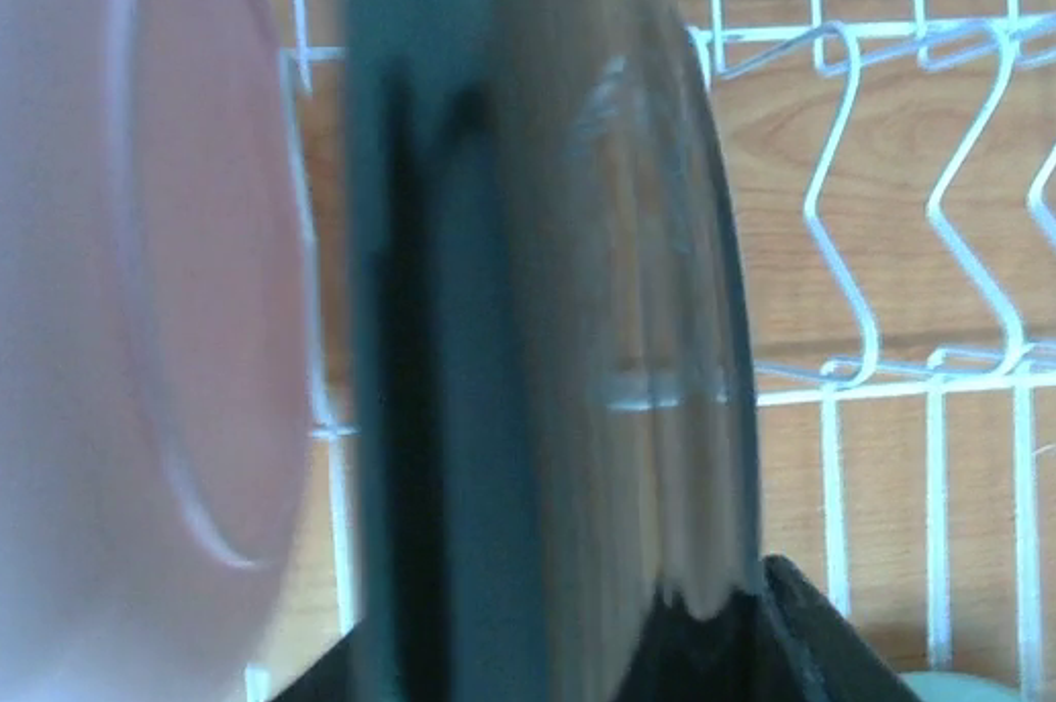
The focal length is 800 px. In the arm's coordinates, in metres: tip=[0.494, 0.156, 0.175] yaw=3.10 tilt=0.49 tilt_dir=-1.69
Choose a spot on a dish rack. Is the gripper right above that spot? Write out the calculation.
Dish rack: pixel (1018, 39)
Where the gripper would land: (601, 418)
Error right in the image: about 0.137 m
Error up in the image: about 0.122 m
Image right, in the arm's axes = (cos(yaw), sin(yaw)) = (cos(3.10), sin(3.10)) = (-0.999, 0.042)
Image up, in the arm's axes = (-sin(yaw), cos(yaw)) = (-0.042, -0.999)
Move = error right * image right + error up * image up = 0.137 * (-0.999, 0.042) + 0.122 * (-0.042, -0.999) = (-0.142, -0.116) m
Target = tip + move = (0.494, 0.156) + (-0.142, -0.116) = (0.352, 0.040) m
Distance to move = sqrt((-0.142)^2 + (-0.116)^2) = 0.183 m
Lined up (within 0.02 m)? 0.183 >= 0.02, so no
